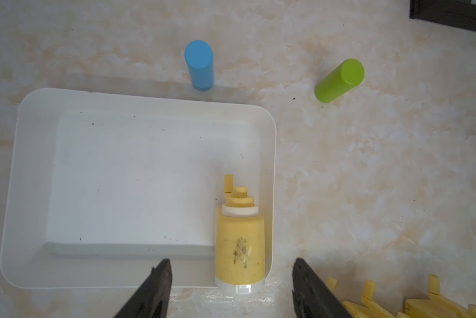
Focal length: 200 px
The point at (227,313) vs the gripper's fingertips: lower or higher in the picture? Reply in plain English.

In the picture, the point at (227,313) appears lower than the gripper's fingertips.

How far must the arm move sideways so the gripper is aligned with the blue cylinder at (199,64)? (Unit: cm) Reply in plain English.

Maybe 3.6 cm left.

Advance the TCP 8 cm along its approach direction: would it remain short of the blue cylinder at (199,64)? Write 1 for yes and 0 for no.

1

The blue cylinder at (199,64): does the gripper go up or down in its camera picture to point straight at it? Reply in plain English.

Up, toward the blue cylinder at (199,64).

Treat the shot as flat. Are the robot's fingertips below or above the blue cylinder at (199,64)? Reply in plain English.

In the shot, the robot's fingertips are below the blue cylinder at (199,64).

